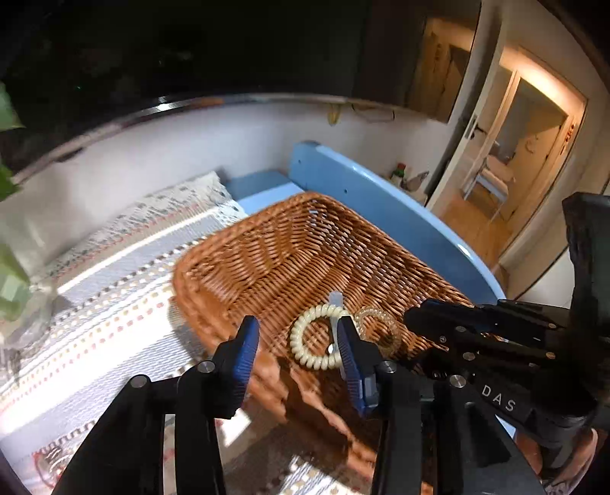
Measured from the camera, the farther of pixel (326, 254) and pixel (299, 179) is pixel (299, 179).
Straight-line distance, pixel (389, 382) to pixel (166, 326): 201 mm.
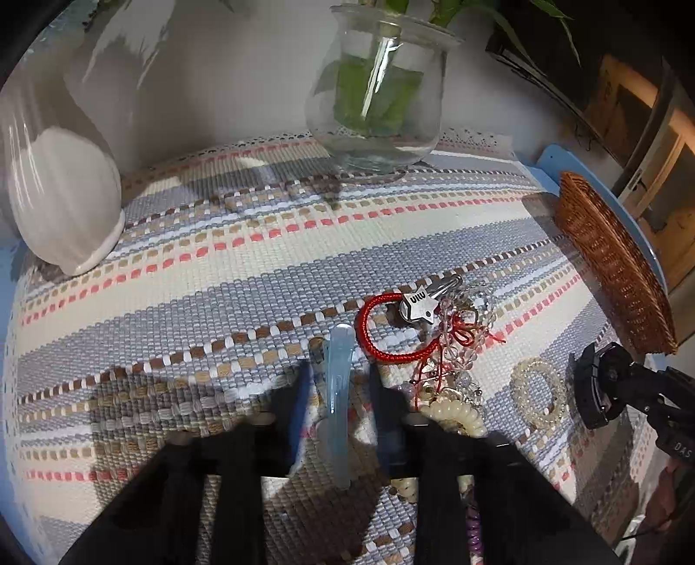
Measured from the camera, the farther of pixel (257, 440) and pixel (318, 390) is pixel (318, 390).
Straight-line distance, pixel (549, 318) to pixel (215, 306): 253 mm.
